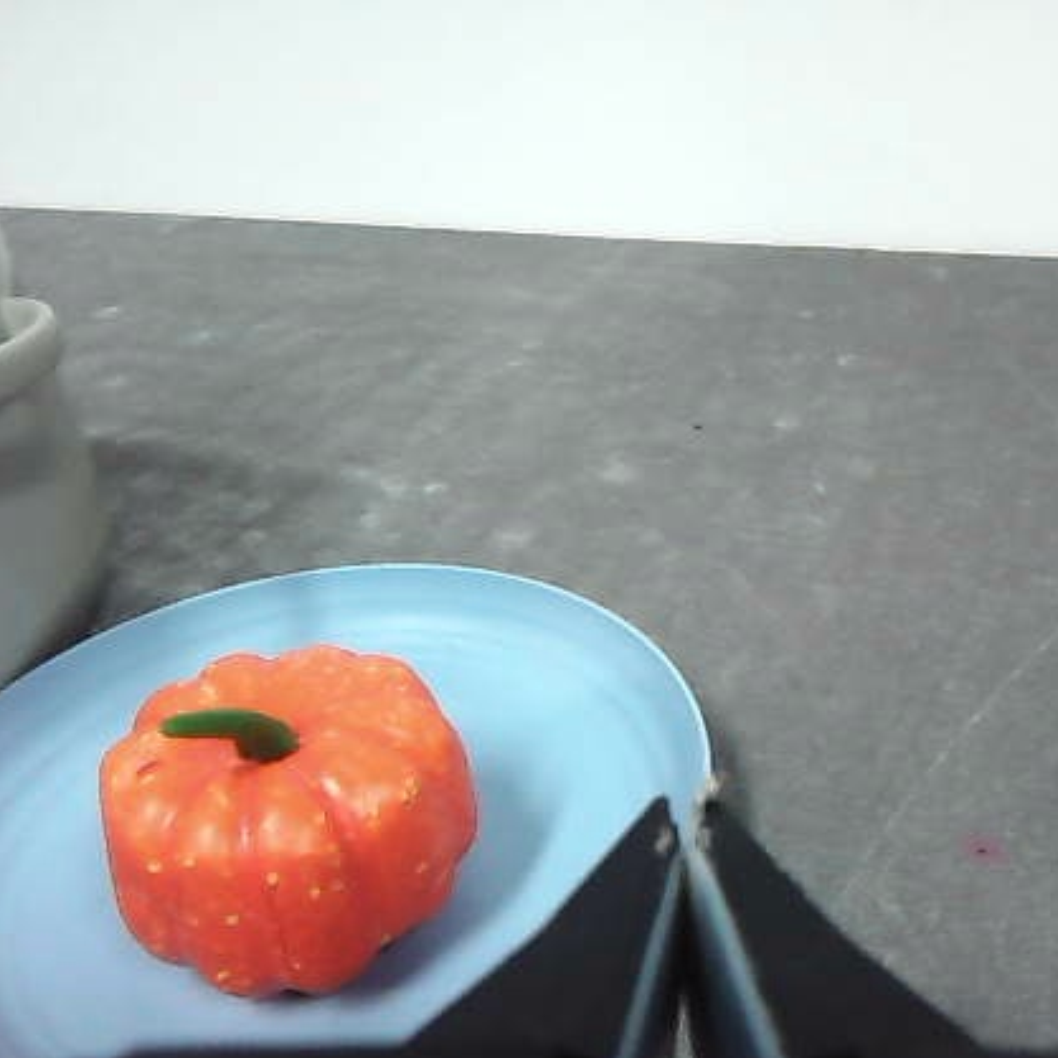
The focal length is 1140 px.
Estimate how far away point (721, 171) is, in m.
0.74
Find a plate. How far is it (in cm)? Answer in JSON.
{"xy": [539, 660], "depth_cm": 35.0}
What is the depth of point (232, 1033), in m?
0.25
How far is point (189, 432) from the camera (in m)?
0.52
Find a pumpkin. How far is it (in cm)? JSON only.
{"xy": [293, 820], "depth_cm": 23.2}
